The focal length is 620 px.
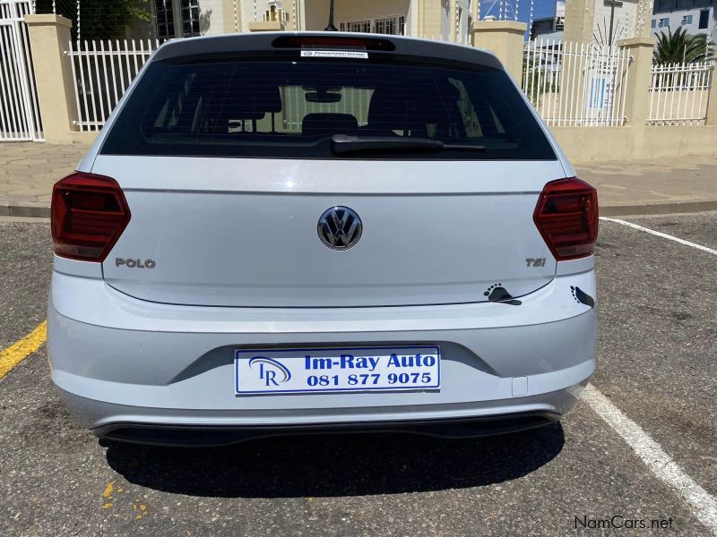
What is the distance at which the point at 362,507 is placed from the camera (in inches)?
88.9

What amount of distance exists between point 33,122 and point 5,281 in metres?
9.36

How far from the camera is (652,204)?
8.30 meters

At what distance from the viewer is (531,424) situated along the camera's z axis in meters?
2.17

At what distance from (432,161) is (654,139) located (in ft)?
44.9

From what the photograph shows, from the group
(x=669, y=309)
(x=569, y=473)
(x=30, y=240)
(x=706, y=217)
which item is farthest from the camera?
(x=706, y=217)

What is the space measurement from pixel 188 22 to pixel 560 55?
1616 cm

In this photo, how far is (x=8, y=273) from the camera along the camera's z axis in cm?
511

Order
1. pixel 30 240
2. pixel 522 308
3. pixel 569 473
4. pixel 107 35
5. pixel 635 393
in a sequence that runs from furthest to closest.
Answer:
pixel 107 35
pixel 30 240
pixel 635 393
pixel 569 473
pixel 522 308

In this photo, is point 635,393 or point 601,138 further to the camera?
point 601,138

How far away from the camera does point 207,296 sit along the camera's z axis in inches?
77.1

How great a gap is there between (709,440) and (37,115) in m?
13.3

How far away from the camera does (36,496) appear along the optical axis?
2301mm

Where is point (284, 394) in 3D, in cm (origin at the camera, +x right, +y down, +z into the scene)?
(-23, 39, 194)

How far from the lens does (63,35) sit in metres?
12.1

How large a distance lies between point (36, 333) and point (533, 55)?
1087 centimetres

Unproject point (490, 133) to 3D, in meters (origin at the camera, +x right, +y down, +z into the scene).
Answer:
(0.48, -0.49, 2.25)

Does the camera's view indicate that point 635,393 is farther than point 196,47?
Yes

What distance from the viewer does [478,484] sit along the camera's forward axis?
2.41 metres

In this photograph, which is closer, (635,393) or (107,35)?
(635,393)

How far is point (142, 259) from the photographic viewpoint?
1950 mm

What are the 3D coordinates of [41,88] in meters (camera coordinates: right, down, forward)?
(-6.17, -3.52, 12.09)

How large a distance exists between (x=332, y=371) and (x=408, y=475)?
747mm
